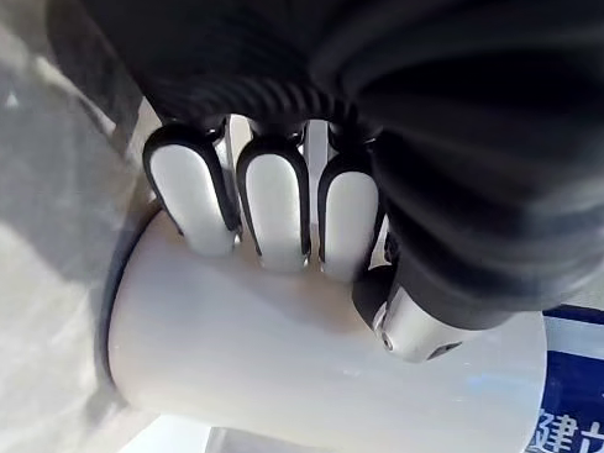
distance camera to the spot at pixel column 169, row 180 = 0.101 m
the spot at pixel column 9, row 153 to the spot at pixel column 283, row 68 straight line = 0.060 m
proximity winner the spot at pixel column 9, row 153 vs the spot at pixel column 126, row 146 = the spot at pixel column 9, row 153
nearer to lens (the spot at pixel column 4, row 259 / the spot at pixel column 467, row 254) = the spot at pixel column 467, row 254
